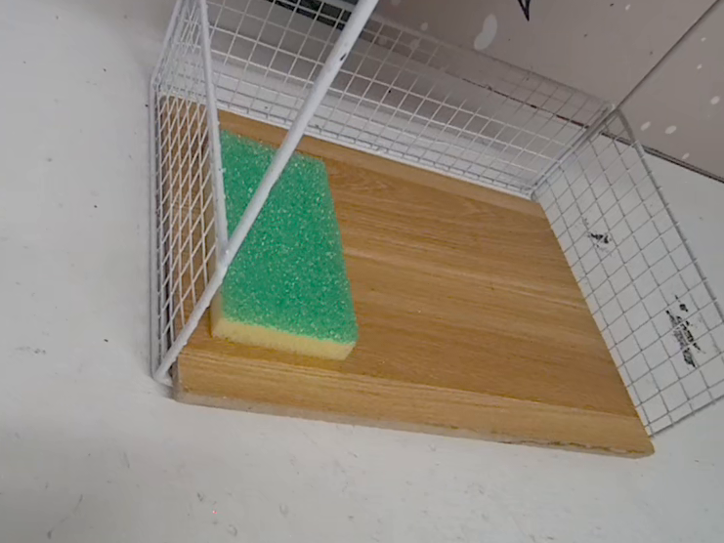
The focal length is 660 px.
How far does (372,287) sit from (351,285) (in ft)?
0.047

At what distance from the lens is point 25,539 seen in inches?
8.32

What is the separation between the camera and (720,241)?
68.6 centimetres

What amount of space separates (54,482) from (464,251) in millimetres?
290

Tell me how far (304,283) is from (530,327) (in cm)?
17.0

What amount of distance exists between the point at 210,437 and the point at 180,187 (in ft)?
0.379

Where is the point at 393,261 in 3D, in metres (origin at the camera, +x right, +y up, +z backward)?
(0.014, 0.004, -0.398)

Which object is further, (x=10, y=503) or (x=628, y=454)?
(x=628, y=454)

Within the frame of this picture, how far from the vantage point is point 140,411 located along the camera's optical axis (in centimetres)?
26.7

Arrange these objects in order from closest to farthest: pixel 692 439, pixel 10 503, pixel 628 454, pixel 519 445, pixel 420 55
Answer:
pixel 10 503 < pixel 519 445 < pixel 628 454 < pixel 692 439 < pixel 420 55

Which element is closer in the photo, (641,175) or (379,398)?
(379,398)

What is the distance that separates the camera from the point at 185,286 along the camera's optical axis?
29.7 cm

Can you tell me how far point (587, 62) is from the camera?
2.265 ft

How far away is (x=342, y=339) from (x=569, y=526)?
0.530 feet

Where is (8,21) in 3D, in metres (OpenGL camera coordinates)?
(-0.207, 0.136, -0.368)

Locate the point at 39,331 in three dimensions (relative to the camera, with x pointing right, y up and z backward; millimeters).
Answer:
(-140, -23, -263)

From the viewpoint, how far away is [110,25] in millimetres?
415

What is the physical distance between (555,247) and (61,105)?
340mm

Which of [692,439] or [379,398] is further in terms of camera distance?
[692,439]

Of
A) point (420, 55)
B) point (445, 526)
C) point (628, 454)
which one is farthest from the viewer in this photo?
point (420, 55)

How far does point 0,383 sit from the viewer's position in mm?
240

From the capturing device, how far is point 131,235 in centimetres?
32.3

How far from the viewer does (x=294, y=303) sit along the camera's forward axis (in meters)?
0.305
